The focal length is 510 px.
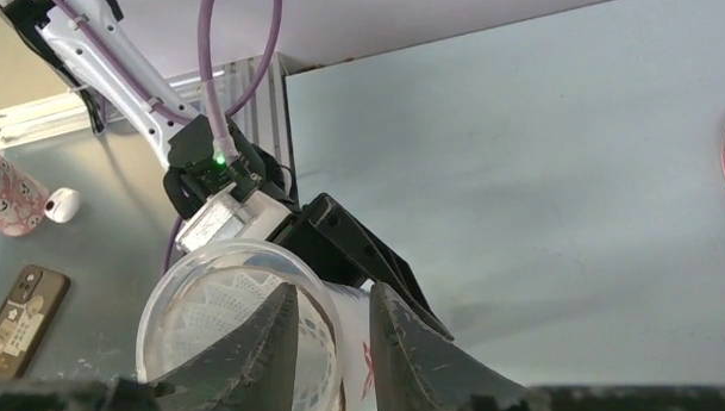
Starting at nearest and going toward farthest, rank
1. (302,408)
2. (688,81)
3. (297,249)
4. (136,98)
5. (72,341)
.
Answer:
(302,408), (297,249), (136,98), (72,341), (688,81)

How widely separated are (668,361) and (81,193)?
0.773 meters

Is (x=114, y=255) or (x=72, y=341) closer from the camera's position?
(x=72, y=341)

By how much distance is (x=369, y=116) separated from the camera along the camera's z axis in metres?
0.723

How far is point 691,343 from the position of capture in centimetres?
53.0

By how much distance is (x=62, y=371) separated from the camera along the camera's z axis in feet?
1.984

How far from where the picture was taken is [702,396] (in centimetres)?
3.4

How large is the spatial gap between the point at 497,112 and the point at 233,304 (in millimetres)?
598

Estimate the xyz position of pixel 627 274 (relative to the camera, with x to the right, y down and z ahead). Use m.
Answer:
(0.289, 0.076, 0.571)

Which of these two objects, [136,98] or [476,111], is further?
[476,111]

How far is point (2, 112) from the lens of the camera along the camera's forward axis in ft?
2.759

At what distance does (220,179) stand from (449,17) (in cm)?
54.9

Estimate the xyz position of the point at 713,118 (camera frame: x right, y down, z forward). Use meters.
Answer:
(0.424, -0.105, 0.645)

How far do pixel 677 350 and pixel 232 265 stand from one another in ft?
1.746

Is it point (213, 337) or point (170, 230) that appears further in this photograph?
point (170, 230)

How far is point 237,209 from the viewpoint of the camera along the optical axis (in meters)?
0.297

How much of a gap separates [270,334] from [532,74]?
0.694 m

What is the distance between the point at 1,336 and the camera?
2.058 feet

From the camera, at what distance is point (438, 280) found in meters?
0.599

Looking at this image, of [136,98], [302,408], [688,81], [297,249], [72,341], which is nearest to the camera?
[302,408]

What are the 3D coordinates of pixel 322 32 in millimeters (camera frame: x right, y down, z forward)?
(-62, -259, 782)

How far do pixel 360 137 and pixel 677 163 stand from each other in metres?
0.387

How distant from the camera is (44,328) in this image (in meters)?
0.632
